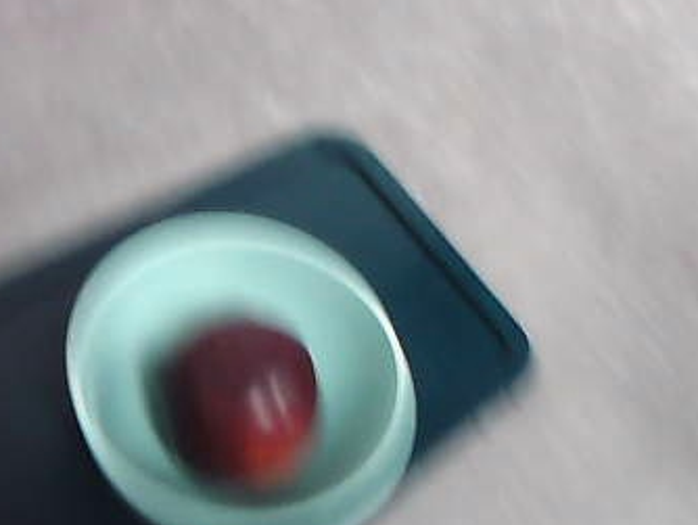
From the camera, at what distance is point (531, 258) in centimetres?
49.3

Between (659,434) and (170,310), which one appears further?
(659,434)

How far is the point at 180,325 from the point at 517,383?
0.16m

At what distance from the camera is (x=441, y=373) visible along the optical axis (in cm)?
43.6

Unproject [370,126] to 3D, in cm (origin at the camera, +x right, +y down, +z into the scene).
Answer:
(1.2, -7.1, 50.8)

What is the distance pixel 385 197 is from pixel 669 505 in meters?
0.21

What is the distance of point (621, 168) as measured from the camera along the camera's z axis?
55.0cm

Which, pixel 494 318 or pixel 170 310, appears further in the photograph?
pixel 494 318

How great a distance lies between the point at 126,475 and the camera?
0.32 metres

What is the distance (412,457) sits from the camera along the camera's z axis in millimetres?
409

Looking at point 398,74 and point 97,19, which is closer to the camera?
point 97,19

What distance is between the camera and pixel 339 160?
0.49m

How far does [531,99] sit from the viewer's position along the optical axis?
1.833 ft

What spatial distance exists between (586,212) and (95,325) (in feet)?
0.94

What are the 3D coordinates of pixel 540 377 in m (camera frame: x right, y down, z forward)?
(0.093, 0.056, 0.453)

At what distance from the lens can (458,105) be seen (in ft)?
1.76

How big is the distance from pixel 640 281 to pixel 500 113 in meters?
0.12
